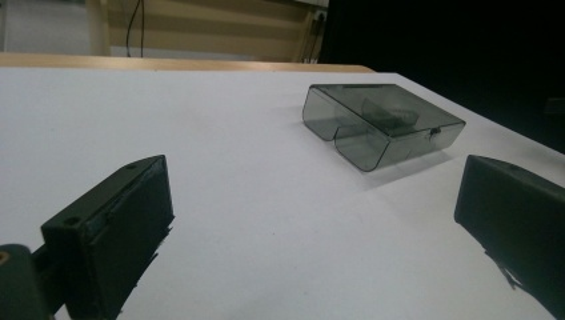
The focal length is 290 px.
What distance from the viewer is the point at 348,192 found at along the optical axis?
27.3 centimetres

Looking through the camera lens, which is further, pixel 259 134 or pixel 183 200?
pixel 259 134

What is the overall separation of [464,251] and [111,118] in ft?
1.116

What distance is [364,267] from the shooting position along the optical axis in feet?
0.671

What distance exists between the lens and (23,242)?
154 mm

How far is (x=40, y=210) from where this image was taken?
17.6 cm

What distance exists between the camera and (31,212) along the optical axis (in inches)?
6.79

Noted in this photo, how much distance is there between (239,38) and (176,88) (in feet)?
4.924

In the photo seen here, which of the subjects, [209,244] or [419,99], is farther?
[419,99]

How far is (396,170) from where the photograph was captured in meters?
0.332

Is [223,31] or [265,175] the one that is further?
[223,31]

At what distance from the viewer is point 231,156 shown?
0.893ft

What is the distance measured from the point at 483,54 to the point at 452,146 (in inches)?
28.59

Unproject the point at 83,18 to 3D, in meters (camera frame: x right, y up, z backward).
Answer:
(-1.760, 1.257, -2.534)

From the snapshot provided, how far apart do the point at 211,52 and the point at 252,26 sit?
0.301 m

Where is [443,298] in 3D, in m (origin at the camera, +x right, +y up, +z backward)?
(0.111, -0.096, -0.199)

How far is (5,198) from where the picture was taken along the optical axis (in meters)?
0.176
